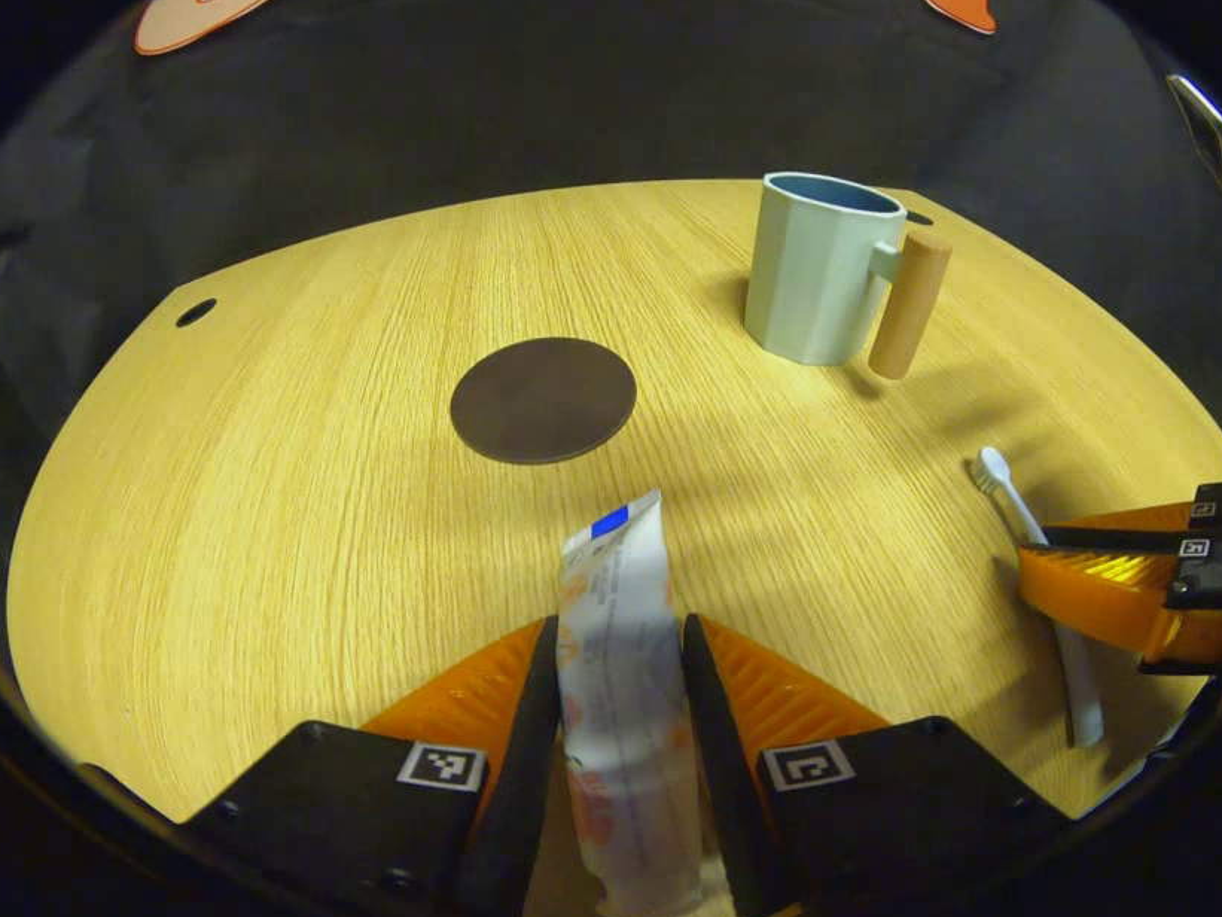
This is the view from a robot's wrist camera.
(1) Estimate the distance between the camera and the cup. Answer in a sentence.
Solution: The cup is at a depth of 18.6 cm.
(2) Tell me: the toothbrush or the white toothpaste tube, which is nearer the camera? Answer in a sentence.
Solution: Of the toothbrush and the white toothpaste tube, the one in front from the camera's view is the white toothpaste tube.
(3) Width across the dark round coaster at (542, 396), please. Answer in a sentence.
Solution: A gripper closing on the dark round coaster at (542, 396) needs an opening of about 9.1 cm.
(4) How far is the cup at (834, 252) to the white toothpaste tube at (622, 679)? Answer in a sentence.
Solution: The white toothpaste tube at (622, 679) lies at a distance from the cup at (834, 252) of about 20.6 cm.
